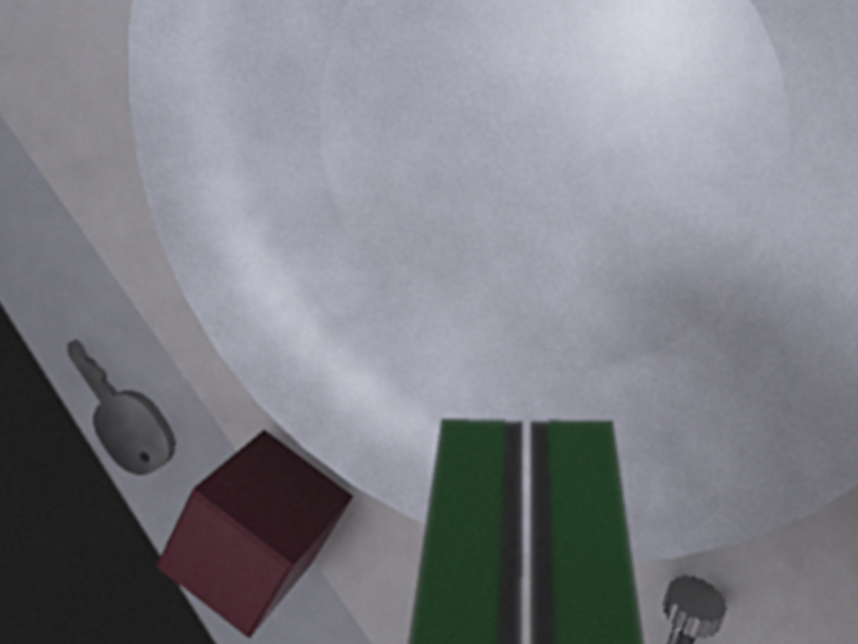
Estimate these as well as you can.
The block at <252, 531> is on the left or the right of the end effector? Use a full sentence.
In this image, the block at <252, 531> sits on the gripper's left.
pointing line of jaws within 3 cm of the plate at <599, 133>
Yes.
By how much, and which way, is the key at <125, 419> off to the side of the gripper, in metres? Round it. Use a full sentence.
Relative to the jaws, the side-to-side position of the key at <125, 419> is 0.12 m to the left.
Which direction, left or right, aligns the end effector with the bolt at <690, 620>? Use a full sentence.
To grasp the bolt at <690, 620>, the jaws have to slide right.
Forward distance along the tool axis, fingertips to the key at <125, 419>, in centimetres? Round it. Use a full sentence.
Depth-wise, along the approach, the key at <125, 419> lies in front of the fingers by 11 cm.
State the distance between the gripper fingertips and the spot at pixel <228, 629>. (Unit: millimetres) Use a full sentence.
Measured from the fingertips, the spot at pixel <228, 629> is 214 mm away.
